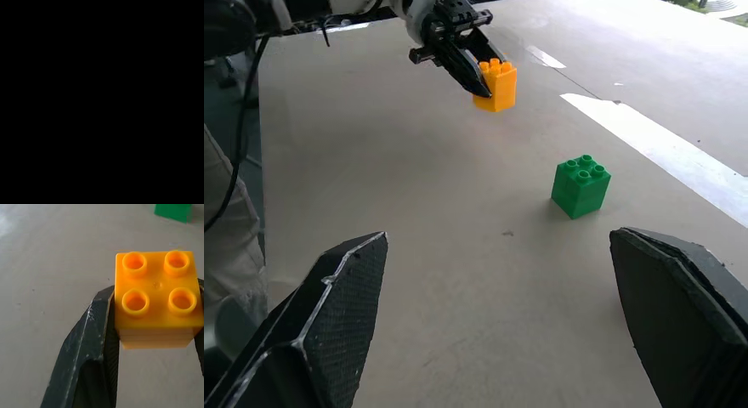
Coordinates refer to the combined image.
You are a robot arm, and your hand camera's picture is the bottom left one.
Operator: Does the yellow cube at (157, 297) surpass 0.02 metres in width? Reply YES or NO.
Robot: YES.
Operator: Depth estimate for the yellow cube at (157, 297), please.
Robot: Roughly 0.083 metres.
